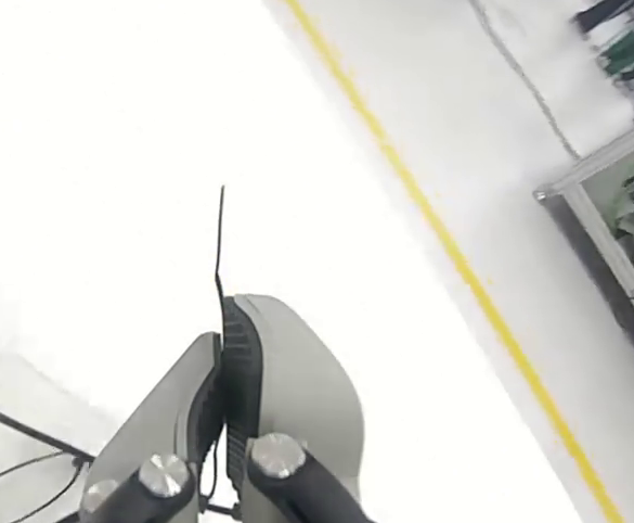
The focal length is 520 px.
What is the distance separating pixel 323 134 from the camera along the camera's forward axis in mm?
462

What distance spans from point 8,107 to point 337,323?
0.236 m

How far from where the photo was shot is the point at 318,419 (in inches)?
3.95

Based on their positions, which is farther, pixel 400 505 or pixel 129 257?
pixel 400 505

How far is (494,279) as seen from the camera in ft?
7.540

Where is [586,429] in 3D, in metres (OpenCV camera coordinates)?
(1.075, 0.668, 2.211)

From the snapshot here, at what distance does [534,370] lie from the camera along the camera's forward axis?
2143 mm

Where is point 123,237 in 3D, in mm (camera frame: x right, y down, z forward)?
(-98, -14, 268)

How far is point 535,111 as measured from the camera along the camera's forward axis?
399.0 cm

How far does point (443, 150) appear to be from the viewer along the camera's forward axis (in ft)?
8.501

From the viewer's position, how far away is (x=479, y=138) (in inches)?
118.15

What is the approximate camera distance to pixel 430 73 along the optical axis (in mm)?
2983

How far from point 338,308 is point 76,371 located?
194 mm

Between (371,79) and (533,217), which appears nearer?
(371,79)

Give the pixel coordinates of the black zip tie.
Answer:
(220, 250)

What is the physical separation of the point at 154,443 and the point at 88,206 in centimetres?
20.2

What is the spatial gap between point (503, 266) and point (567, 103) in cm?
273.1

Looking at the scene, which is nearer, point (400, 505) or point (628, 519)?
point (400, 505)
